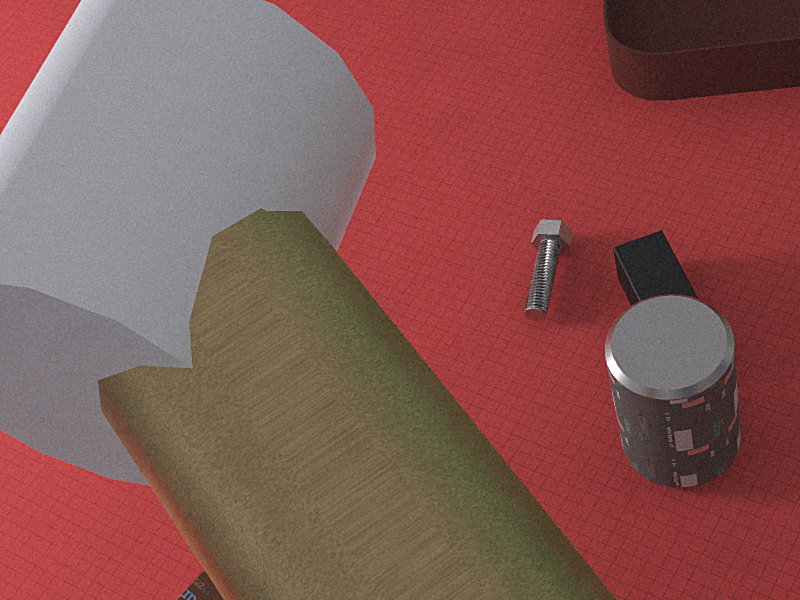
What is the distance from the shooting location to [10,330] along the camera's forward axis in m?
0.389

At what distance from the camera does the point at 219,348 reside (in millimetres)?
373

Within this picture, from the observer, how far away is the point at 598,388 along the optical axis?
0.939 meters

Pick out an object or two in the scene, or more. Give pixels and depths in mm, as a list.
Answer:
- bolt (546, 264): 986 mm

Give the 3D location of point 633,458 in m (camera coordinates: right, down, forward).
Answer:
(0.145, 0.098, 0.880)

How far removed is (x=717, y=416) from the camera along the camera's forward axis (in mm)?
825

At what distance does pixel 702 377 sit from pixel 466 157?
13.81 inches

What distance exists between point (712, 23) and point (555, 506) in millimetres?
436

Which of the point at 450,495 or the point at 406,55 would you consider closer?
the point at 450,495

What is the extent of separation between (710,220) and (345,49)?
363mm

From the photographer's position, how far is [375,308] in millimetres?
397

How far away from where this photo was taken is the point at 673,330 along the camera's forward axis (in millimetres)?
820

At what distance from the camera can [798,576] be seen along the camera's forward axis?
831mm

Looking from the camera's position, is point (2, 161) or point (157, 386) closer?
point (157, 386)

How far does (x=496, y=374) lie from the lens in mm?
963

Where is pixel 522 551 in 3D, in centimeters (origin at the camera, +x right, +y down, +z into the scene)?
(3.0, 6.1, 34.5)

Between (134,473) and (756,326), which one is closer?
(134,473)

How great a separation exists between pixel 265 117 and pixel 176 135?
2.9 centimetres
